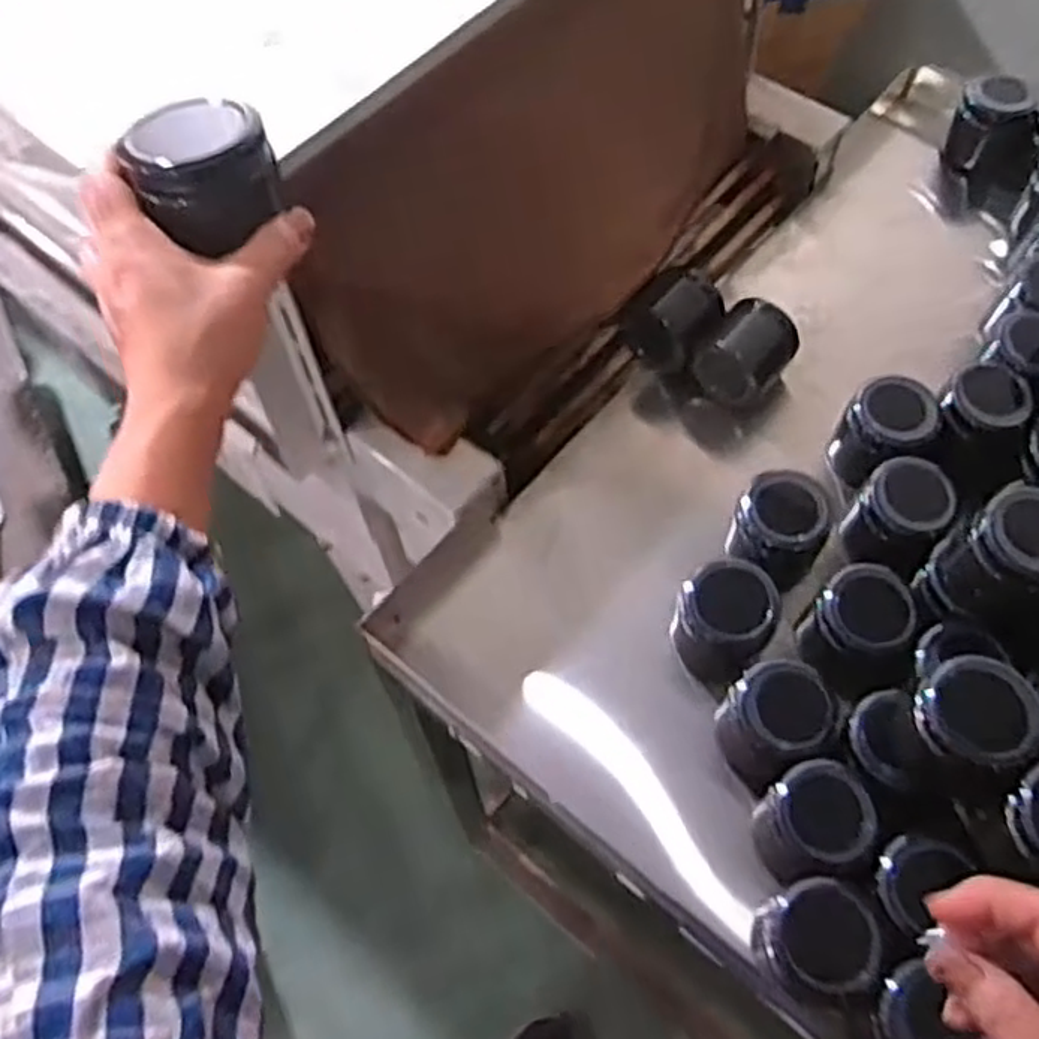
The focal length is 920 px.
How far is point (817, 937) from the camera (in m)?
0.519
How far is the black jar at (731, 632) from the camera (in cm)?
64.1
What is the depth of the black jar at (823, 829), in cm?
57.8
